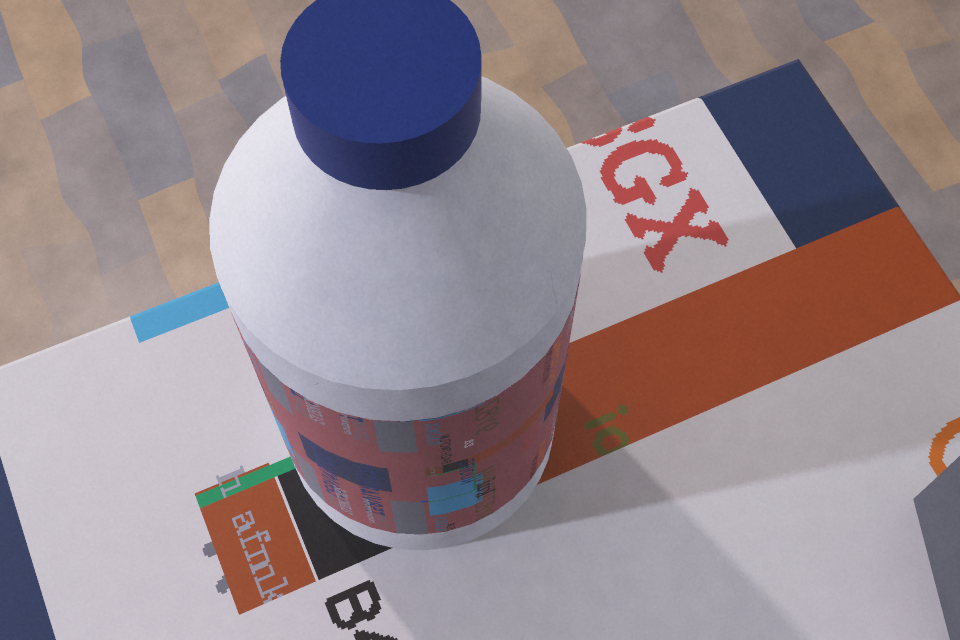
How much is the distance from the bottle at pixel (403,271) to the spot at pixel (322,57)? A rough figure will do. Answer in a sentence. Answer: They're about 37 mm apart.
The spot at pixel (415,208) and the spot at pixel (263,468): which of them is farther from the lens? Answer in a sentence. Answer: The spot at pixel (263,468) is the farther one.
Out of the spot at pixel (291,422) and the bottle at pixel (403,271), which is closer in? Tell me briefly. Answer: Looks like the bottle at pixel (403,271).
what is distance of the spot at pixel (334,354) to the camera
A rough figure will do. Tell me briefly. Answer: 212 mm from the camera.
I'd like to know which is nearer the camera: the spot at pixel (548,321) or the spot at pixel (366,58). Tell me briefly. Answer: Closer: the spot at pixel (366,58)
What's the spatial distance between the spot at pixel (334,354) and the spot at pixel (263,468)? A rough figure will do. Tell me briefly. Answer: Around 116 mm, point to point.
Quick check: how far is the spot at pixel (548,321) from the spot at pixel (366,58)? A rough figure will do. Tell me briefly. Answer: roughly 59 mm
